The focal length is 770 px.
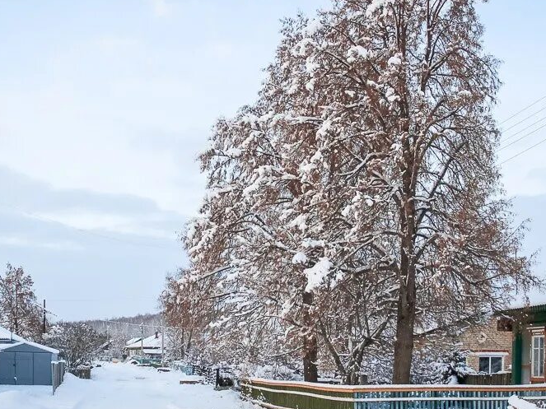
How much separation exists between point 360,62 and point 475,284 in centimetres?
691

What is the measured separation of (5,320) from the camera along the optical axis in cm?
7565

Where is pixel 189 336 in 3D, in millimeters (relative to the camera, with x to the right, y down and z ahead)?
(-3535, 5577, 32263)

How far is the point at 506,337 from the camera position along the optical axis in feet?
157

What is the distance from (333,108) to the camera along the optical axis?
21890mm

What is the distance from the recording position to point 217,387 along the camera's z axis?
4555 centimetres

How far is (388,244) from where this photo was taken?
22318 mm

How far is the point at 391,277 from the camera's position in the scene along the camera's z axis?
23.4 meters

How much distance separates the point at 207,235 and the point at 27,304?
2108 inches

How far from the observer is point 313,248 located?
2228 centimetres

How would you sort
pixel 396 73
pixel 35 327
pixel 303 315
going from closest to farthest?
pixel 396 73 → pixel 303 315 → pixel 35 327

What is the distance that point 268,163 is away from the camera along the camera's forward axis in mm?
27346

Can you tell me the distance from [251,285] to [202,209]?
11.1 ft

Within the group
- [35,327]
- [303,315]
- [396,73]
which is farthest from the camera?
[35,327]

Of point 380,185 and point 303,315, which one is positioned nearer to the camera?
point 380,185

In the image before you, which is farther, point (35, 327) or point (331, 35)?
point (35, 327)

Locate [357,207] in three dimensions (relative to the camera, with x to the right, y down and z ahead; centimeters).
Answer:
(223, 9, 2036)

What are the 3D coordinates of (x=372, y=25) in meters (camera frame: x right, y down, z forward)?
(2.79, -5.04, 21.71)

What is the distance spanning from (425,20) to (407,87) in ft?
7.91

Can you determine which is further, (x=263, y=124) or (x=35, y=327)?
(x=35, y=327)

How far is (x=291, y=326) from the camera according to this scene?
26067 mm

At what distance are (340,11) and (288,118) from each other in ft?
11.7

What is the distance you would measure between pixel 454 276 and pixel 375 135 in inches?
172
